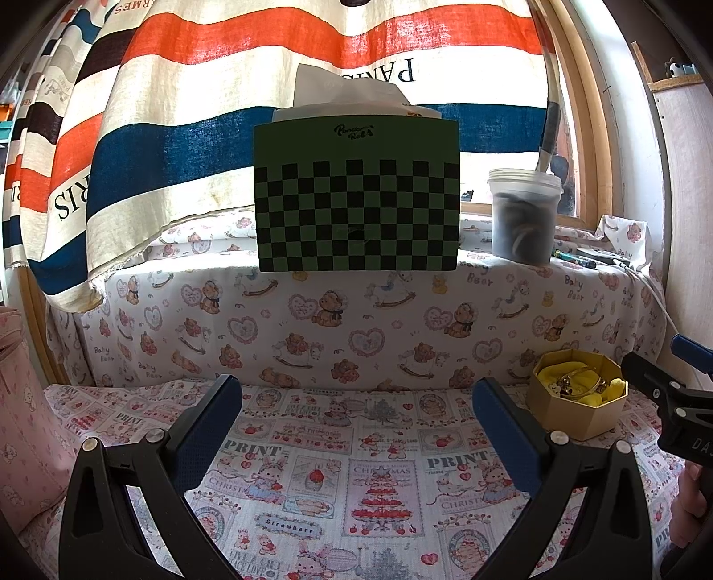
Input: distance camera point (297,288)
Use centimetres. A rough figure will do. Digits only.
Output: 25
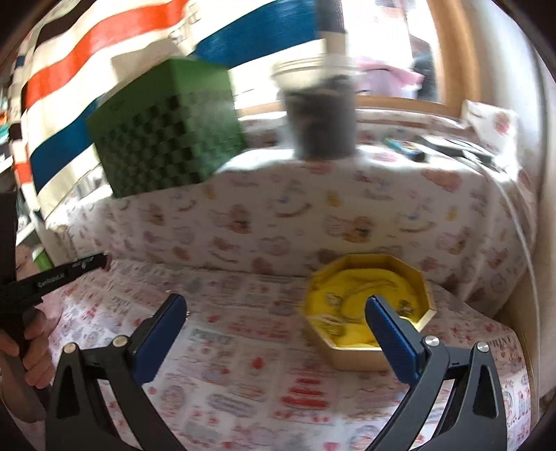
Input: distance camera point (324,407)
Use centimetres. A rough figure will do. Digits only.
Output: 13
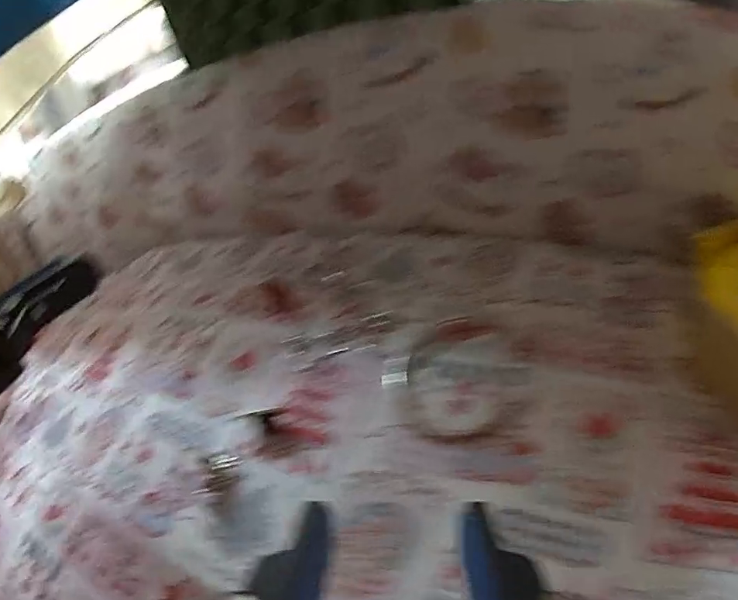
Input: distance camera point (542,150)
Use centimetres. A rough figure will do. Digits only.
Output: 22
